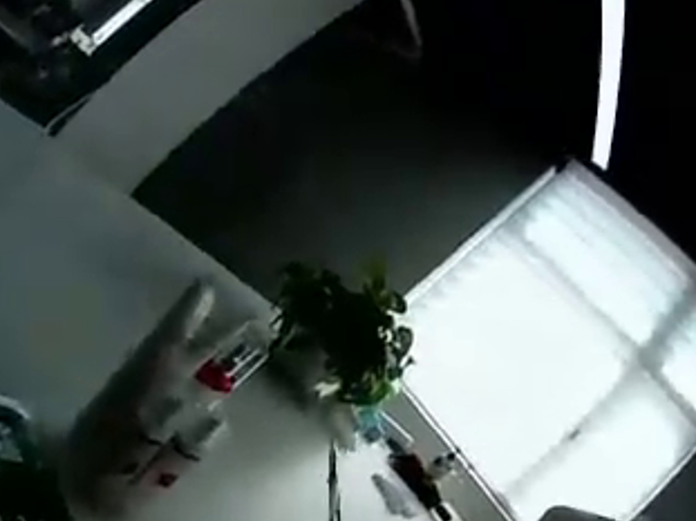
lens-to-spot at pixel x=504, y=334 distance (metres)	2.5
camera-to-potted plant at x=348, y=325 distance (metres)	1.1
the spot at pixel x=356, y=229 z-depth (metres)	3.0
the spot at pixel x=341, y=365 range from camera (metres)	1.0
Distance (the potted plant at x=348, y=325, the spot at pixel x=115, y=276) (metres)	0.6
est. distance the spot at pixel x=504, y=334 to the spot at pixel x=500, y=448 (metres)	0.6
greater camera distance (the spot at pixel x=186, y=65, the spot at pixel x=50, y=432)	spot at pixel x=186, y=65
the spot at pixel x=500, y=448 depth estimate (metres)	2.3
